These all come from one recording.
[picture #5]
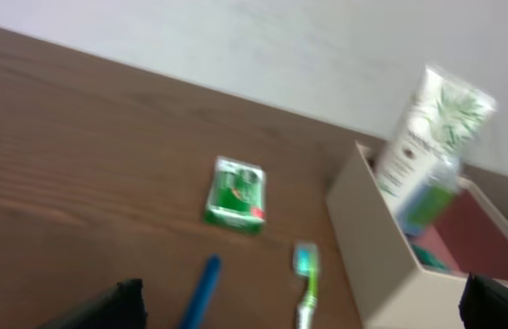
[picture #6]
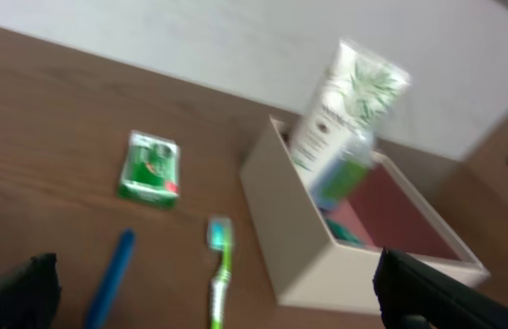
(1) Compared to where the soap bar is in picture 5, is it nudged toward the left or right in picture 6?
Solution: left
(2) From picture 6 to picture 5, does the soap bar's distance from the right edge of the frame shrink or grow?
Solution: shrink
